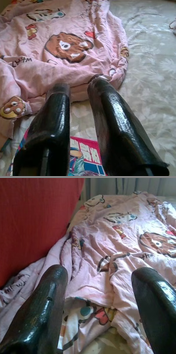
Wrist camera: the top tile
Of the spot at pixel (76, 17) and the book at pixel (79, 158), nearest the camera position is the book at pixel (79, 158).
Judging by eye, the spot at pixel (110, 15) is 79.3 centimeters from the camera.
Between the spot at pixel (67, 30) and the spot at pixel (130, 93), the one lying at greater depth is the spot at pixel (67, 30).
From the viewpoint of this photo, the spot at pixel (104, 82) is 8.8 centimeters away.
How much farther the spot at pixel (96, 67) is than the spot at pixel (75, 88) from the camera: 6.7 centimeters.
